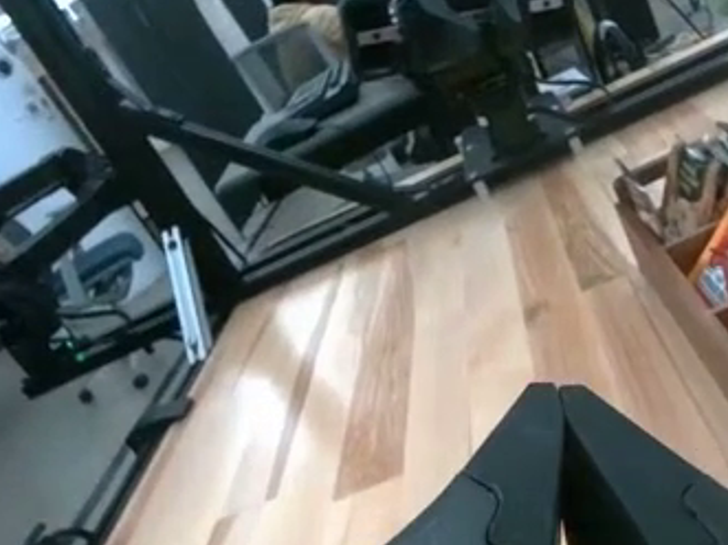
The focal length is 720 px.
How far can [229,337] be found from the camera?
2.478 ft

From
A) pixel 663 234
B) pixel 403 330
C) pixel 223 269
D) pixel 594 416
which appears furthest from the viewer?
pixel 223 269

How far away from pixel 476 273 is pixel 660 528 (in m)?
0.53

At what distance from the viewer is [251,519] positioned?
44.7cm

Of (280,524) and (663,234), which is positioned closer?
(663,234)

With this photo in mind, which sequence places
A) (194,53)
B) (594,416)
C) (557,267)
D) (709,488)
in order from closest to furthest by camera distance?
(709,488) → (594,416) → (557,267) → (194,53)

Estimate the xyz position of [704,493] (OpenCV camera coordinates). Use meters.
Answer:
(0.033, 0.022, 0.065)

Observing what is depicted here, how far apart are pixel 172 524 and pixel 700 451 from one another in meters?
0.35

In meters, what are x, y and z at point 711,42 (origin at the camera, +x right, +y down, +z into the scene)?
(0.379, -0.253, 0.733)

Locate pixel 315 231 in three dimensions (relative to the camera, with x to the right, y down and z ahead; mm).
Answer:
(-52, -47, 847)

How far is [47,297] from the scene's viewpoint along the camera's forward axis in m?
0.89

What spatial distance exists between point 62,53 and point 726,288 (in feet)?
2.12

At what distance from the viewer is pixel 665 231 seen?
42.0cm

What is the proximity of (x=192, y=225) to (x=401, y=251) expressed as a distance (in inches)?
9.35

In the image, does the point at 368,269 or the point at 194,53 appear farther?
the point at 194,53

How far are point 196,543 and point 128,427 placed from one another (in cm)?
23.5

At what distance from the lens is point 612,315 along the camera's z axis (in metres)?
0.43

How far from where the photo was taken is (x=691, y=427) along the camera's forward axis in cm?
31.6

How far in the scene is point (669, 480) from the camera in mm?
68

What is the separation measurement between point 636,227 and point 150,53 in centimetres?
350.0

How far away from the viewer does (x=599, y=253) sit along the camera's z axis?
0.51 m

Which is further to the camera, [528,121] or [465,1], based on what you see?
[528,121]

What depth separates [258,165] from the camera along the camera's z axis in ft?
2.50
